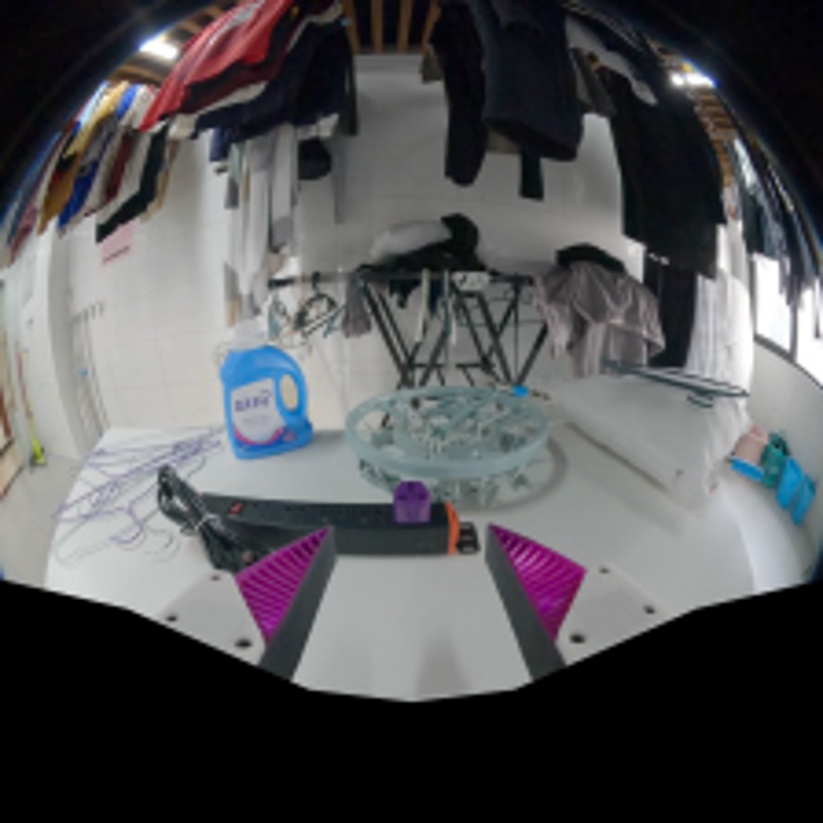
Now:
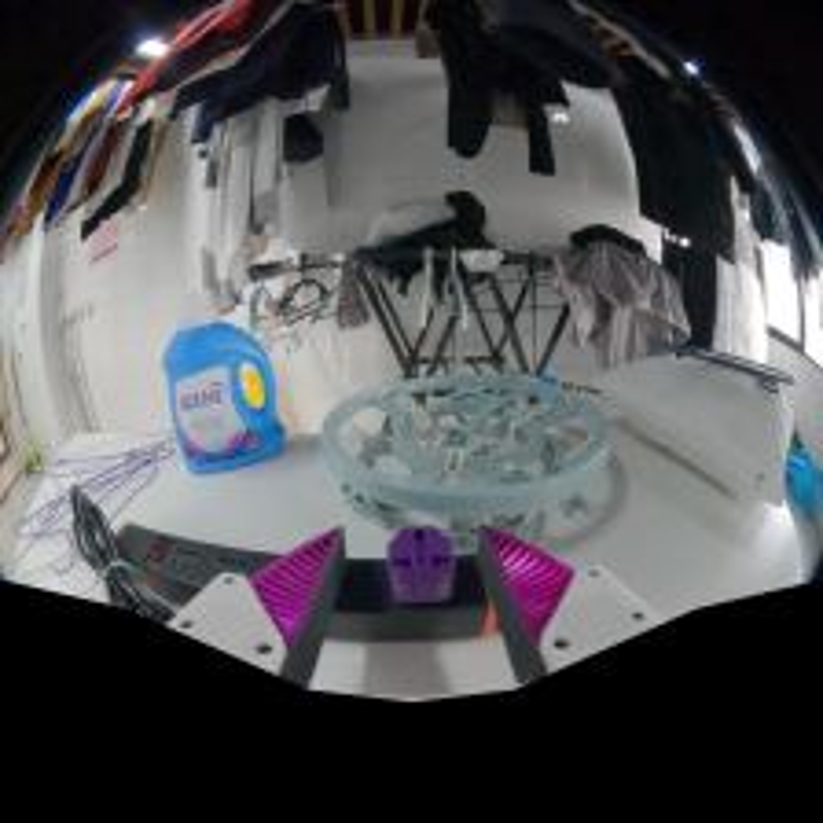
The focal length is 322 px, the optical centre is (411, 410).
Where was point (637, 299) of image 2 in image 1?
[611, 316]
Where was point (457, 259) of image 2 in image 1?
[449, 280]
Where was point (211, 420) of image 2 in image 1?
[258, 418]
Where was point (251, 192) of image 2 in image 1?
[270, 215]
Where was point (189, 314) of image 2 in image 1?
[242, 338]
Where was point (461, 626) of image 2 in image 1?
[434, 542]
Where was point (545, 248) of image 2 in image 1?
[534, 264]
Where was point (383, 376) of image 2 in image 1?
[381, 377]
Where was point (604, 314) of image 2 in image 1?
[580, 329]
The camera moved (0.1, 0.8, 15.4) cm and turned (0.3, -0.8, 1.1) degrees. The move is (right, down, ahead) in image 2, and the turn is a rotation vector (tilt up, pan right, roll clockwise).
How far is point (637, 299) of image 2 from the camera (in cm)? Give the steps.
Same point in image 1: (611, 316)
Lens distortion: too large to triangulate
Estimated depth ≈ 76.9 cm
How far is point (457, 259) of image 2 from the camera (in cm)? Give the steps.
Same point in image 1: (449, 280)
Lens distortion: too large to triangulate
Estimated depth ≈ 85.5 cm
